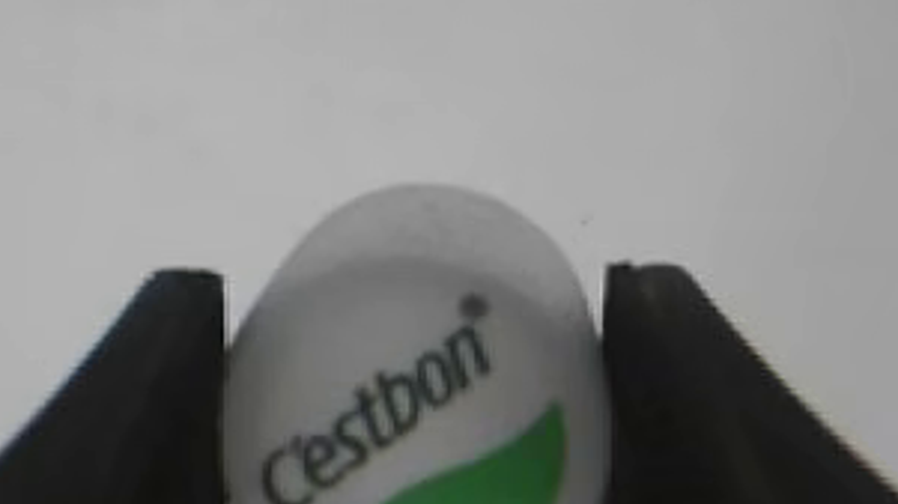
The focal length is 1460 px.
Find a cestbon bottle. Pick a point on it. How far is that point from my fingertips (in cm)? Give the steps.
Where the fingertips would meet: pixel (419, 377), depth ≈ 12.1 cm
Cestbon bottle: pixel (416, 416), depth ≈ 10.5 cm
Forward = object depth − fingertip depth = 10.5 − 12.1 = -1.6 cm
Right of the fingertips ≈ 0.0 cm
Down from the fingertips ≈ -0.1 cm
Total distance = √(forward² + right² + down²) = √((-1.6)² + 0.0² + (-0.1)²) = 1.6 cm
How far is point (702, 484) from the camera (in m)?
0.087
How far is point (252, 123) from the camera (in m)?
0.219
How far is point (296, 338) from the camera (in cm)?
10.7
